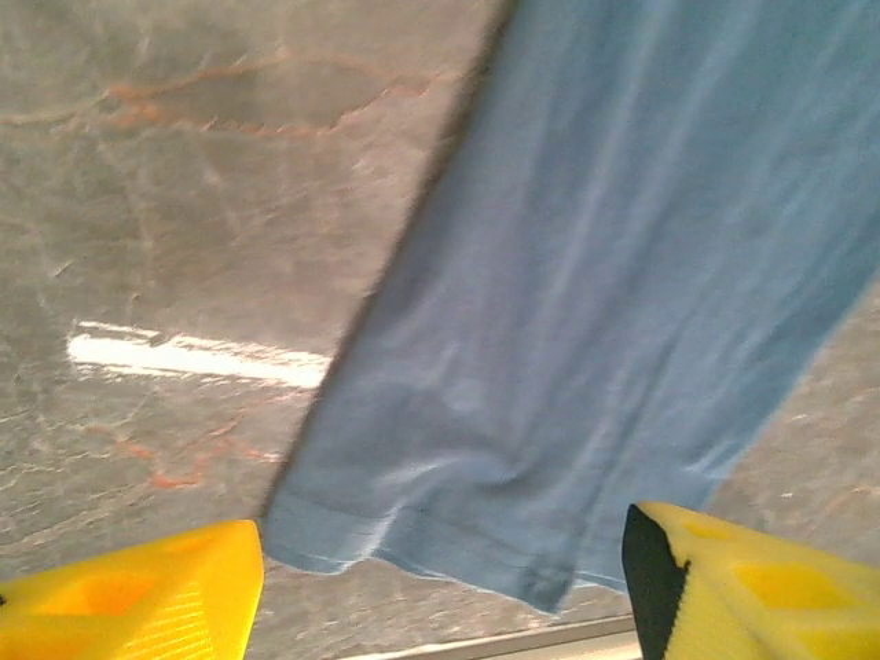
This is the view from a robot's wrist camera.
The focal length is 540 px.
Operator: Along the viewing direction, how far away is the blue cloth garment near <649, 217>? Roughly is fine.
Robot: 0.19 meters
